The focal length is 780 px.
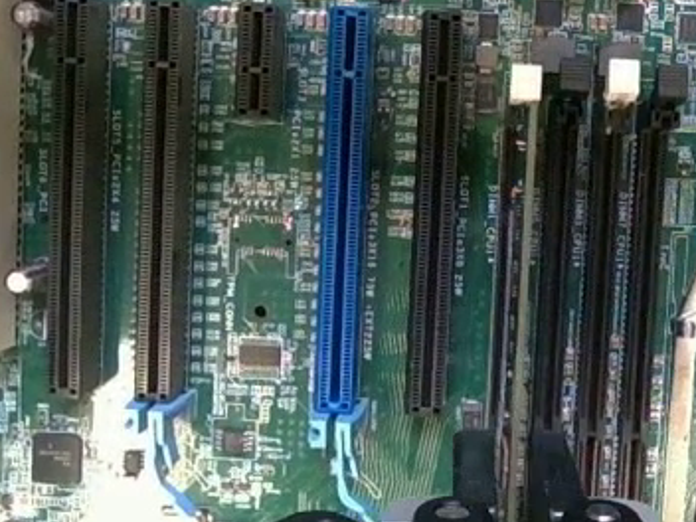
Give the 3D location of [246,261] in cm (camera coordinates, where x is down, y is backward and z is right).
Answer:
(0.0, -18.6, -2.3)

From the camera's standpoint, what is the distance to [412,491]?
0.612 ft

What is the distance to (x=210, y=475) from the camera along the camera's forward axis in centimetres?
19.3

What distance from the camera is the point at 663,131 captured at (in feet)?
0.533

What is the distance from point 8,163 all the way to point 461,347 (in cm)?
11.1

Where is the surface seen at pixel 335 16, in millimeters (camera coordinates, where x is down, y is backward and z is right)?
(-53, -168, -3)

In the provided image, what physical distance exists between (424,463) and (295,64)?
0.321ft

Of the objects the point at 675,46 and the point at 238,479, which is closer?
the point at 675,46

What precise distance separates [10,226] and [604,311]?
0.137m

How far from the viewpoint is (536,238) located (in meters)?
0.175

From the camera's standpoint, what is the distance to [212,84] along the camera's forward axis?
0.602 feet

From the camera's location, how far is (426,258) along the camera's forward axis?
0.175 meters

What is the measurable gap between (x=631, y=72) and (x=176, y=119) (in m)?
0.099

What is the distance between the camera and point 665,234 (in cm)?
17.2

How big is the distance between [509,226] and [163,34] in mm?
88

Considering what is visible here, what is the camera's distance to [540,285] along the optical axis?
176mm

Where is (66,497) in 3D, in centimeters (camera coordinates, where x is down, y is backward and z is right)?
(5.6, -19.7, -6.6)

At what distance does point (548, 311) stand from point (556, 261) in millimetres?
12

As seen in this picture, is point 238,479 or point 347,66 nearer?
point 347,66

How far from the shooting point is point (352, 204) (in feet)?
0.564
